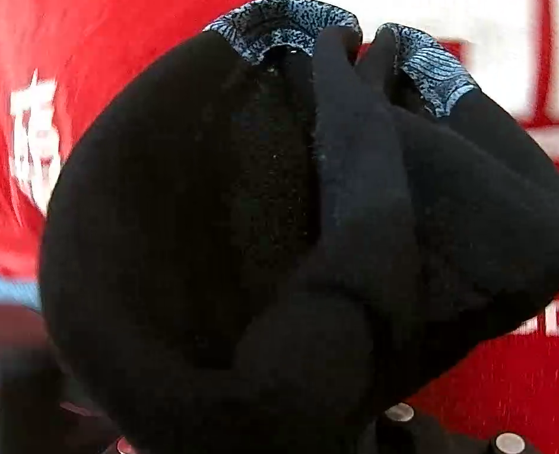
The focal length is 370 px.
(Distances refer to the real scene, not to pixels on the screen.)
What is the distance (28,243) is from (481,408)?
0.51 m

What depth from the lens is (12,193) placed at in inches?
13.63

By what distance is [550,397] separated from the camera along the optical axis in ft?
0.49

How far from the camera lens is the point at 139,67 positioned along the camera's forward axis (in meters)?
0.23

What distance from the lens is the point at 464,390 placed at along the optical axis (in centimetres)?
17.5

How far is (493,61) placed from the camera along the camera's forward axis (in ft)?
0.56

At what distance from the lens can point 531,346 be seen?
175 mm

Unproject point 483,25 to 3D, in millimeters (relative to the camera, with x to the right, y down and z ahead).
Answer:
(112, -119, 161)

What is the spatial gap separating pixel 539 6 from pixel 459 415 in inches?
9.68

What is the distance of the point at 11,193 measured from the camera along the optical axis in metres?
0.35

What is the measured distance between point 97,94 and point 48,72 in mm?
71

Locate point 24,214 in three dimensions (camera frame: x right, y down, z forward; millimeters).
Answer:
(-310, -20, 362)

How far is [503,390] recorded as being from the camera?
16.5cm

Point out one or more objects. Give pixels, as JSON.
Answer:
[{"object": "black pants", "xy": [314, 250]}]
